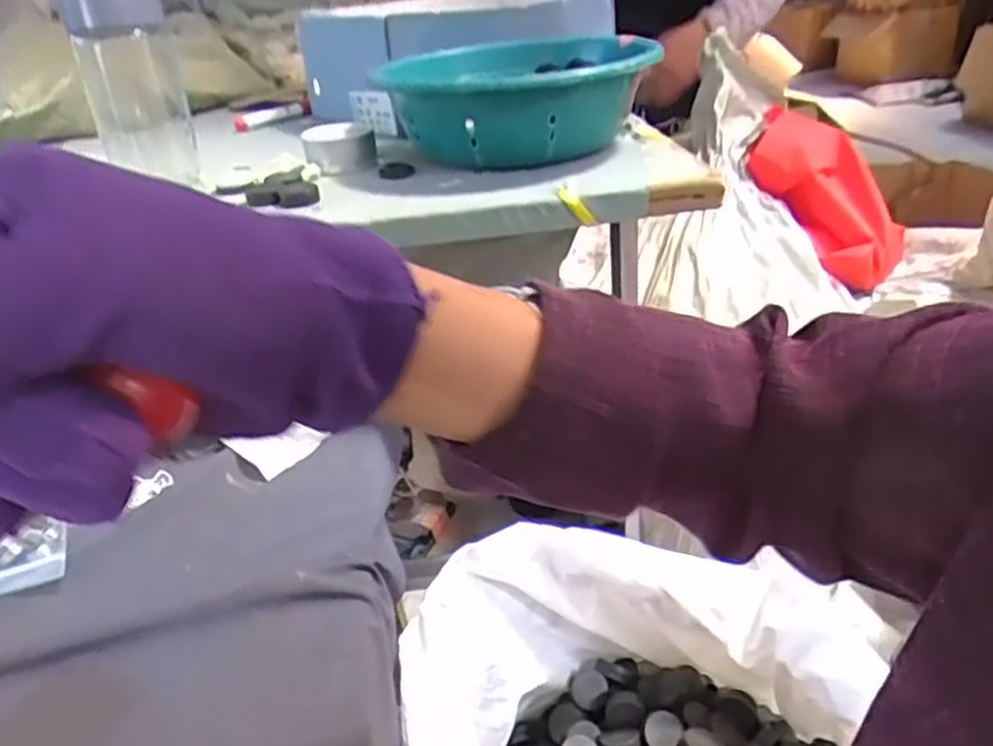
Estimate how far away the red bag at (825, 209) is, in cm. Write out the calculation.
Endpoints: (764, 115), (892, 270)
Actual size ≈ 29.0 cm
Apparent size = √((892 - 764)² + (270 - 115)²) = 201 px
Focal length ≈ 770 px
Distance from the camera = focal length × actual size / apparent size = 770 × 29.0 / 201 = 111.1 cm
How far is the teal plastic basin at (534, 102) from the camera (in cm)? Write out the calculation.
Endpoints: (370, 80), (662, 56)
Actual size ≈ 27.4 cm
Apparent size = √((662 - 370)² + (80 - 56)²) = 293 px
Distance from the camera = focal length × actual size / apparent size = 770 × 27.4 / 293 = 72.0 cm
